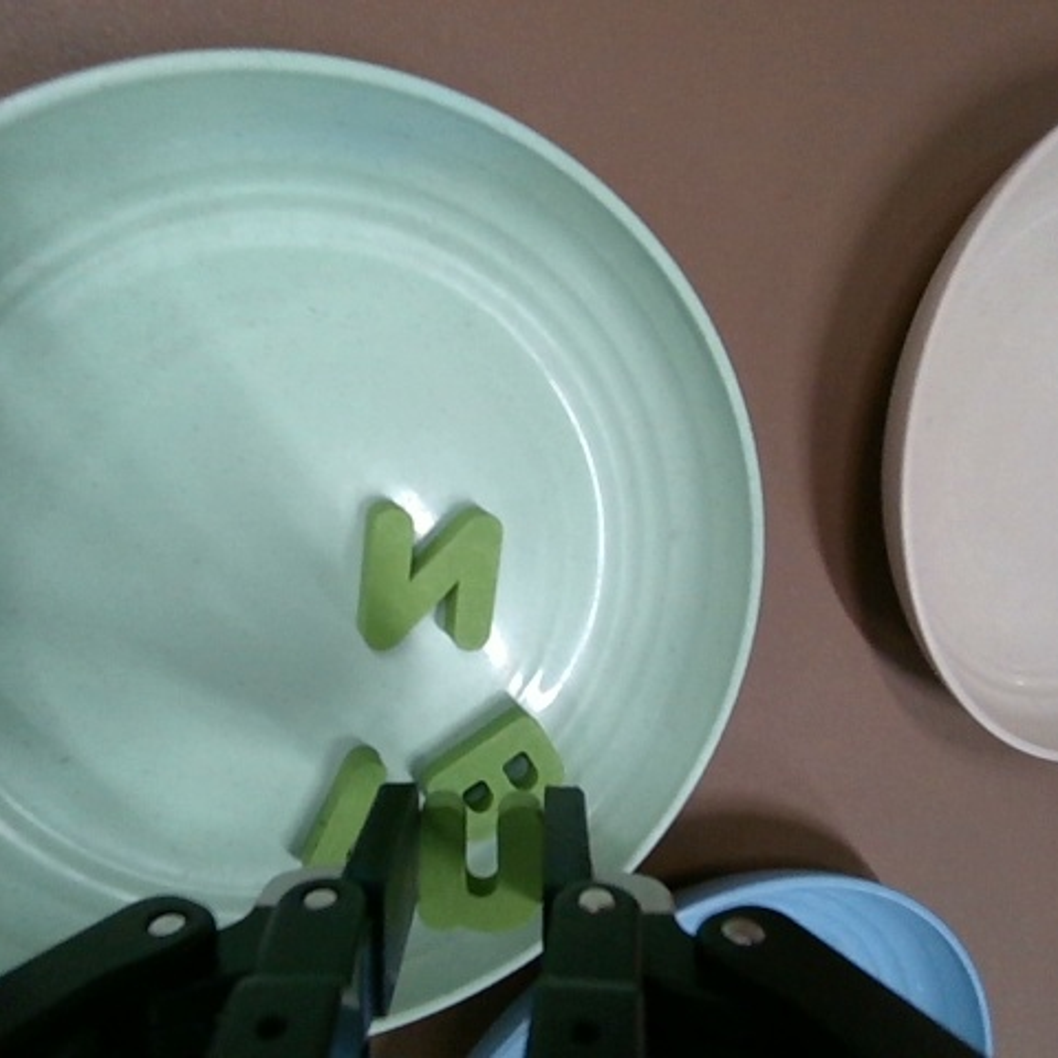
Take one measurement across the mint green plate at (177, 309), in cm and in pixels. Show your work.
Physical span ≈ 15.4 cm
Edge pixels: (171, 56), (314, 812)
Span in the image = sqrt((314 - 171)^2 + (812 - 56)^2) = 769 px
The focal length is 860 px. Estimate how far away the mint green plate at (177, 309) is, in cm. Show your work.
Depth = focal length * physical span / span in the image = 860 * 15.4 / 769 = 17.2 cm
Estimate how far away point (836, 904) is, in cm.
24.6
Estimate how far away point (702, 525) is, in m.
0.204
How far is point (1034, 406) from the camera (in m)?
0.253
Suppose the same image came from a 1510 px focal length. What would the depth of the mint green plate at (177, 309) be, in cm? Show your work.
Depth = focal length * physical span / span in the image = 1510 * 15.4 / 769 = 30.2 cm
